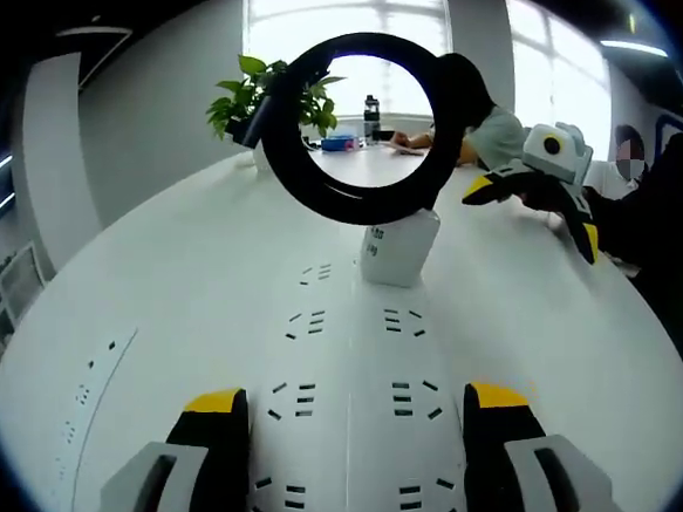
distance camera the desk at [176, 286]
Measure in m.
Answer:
0.22 m.
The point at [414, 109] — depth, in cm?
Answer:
175 cm.
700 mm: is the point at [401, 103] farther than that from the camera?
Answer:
Yes.
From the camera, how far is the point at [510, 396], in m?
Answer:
0.07 m.
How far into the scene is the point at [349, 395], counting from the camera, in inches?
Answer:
3 in.
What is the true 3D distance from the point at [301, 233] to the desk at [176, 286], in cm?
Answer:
15 cm.
